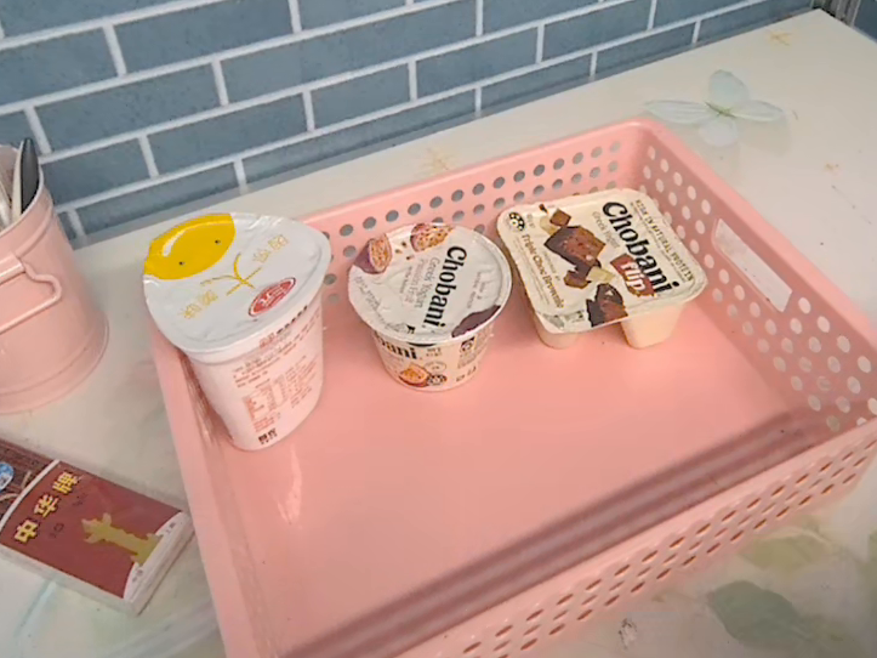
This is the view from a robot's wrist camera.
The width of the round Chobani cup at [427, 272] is 89 millimeters.
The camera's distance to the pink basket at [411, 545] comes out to 420 millimeters.
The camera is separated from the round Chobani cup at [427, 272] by 478 millimeters.
